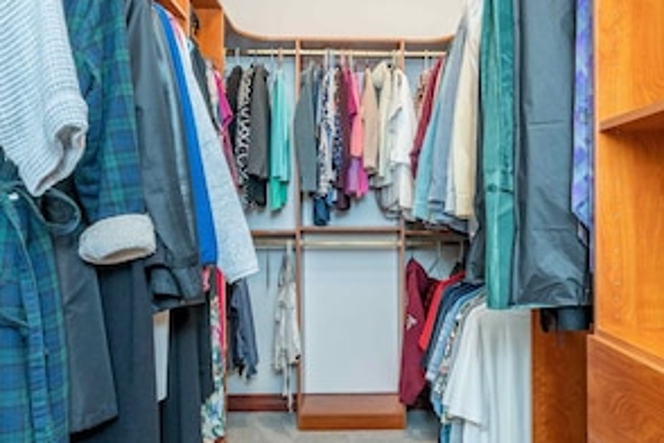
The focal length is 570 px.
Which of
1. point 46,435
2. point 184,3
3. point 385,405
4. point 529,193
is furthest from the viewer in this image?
point 385,405

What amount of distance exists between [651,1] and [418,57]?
6.87 ft

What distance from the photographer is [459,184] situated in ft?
4.96

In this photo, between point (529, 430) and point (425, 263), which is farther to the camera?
point (425, 263)

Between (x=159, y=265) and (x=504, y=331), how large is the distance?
3.39ft

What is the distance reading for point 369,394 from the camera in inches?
118

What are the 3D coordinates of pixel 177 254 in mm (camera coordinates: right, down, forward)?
(-290, 63, 1110)

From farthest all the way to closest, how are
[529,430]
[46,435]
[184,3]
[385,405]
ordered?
1. [385,405]
2. [184,3]
3. [529,430]
4. [46,435]

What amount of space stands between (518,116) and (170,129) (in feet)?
2.25

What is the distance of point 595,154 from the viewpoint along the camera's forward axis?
973 millimetres

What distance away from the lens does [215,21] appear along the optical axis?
2.56 meters

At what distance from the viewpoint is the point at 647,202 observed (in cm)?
96

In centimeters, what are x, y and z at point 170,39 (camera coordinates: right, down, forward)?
(-37, -42, 135)

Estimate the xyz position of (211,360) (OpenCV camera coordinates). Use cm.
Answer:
(-32, 37, 155)

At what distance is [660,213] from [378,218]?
2043mm

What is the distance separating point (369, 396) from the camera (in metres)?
2.97

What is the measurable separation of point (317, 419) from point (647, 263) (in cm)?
203

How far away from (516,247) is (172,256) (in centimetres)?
67

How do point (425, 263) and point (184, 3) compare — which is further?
point (425, 263)

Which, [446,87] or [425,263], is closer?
[446,87]

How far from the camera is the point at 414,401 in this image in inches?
104

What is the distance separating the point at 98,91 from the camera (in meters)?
1.02

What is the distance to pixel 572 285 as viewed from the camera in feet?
3.42
